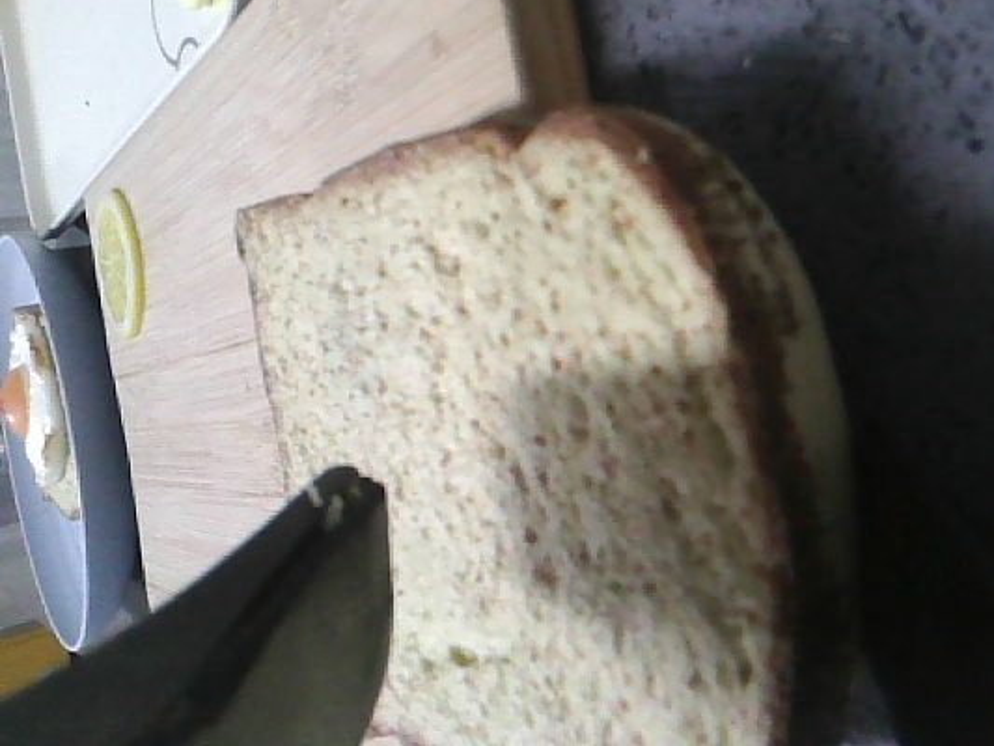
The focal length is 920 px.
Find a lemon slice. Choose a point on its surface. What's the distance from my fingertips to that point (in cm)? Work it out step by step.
Where the fingertips would meet: pixel (614, 528), depth ≈ 11.7 cm
Lemon slice: pixel (114, 232), depth ≈ 35.7 cm
Forward = object depth − fingertip depth = 35.7 − 11.7 = 24.0 cm
Right of the fingertips ≈ -18.7 cm
Down from the fingertips ≈ -4.9 cm
Total distance = √(forward² + right² + down²) = √(24.0² + (-18.7)² + (-4.9)²) = 30.8 cm
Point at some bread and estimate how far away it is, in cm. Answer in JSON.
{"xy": [504, 327], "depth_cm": 13.7}
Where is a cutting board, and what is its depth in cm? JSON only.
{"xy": [416, 17], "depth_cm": 18.0}
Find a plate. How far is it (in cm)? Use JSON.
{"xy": [84, 558], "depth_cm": 43.0}
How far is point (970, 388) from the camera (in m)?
0.12
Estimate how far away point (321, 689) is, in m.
0.09
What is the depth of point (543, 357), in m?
0.13
